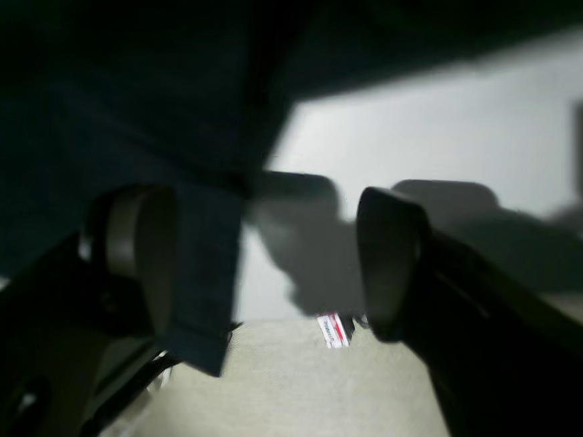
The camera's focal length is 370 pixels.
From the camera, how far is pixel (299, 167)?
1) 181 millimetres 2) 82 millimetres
1
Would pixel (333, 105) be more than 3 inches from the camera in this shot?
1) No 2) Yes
2
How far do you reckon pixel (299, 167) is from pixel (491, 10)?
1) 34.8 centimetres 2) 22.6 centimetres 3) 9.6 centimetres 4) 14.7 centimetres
3
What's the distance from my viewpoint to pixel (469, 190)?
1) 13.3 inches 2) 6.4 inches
2
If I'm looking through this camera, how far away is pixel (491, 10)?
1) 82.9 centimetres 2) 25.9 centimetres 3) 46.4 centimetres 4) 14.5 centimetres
4
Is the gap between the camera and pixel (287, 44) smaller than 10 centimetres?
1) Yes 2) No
2
